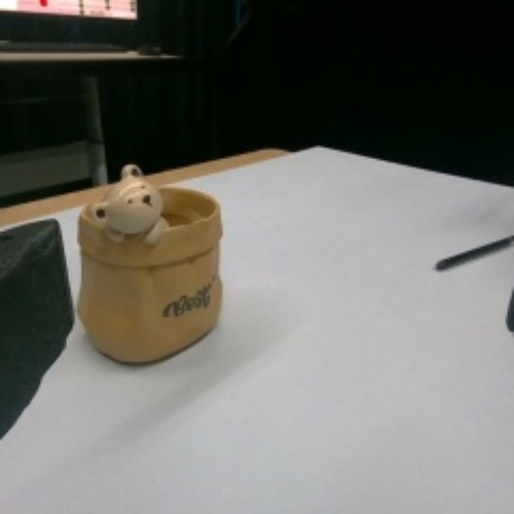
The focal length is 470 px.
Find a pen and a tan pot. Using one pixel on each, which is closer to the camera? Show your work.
Pen: pixel (508, 240), depth ≈ 43.7 cm
Tan pot: pixel (150, 283), depth ≈ 23.8 cm
Comparison: 23.8 < 43.7
Closer: tan pot
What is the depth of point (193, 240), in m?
0.245
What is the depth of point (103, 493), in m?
0.186
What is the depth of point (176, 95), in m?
2.590
